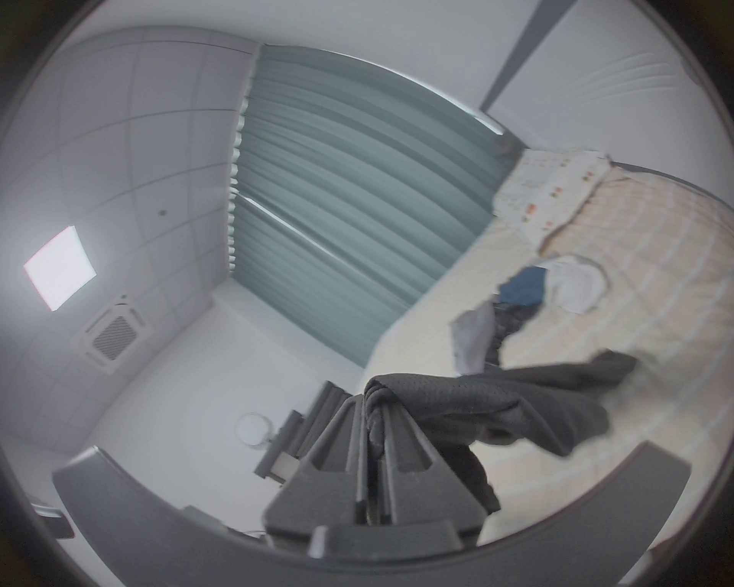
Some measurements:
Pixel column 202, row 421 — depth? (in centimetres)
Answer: Close to 198.3cm.
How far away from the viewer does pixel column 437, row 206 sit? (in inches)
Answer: Somewhere near 57.0in.
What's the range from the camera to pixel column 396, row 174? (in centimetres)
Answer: Around 141.4cm.
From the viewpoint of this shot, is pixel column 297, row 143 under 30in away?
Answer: No
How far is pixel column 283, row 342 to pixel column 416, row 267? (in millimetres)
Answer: Around 2326mm, point to point.
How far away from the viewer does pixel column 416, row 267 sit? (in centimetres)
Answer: 182.3cm or so.
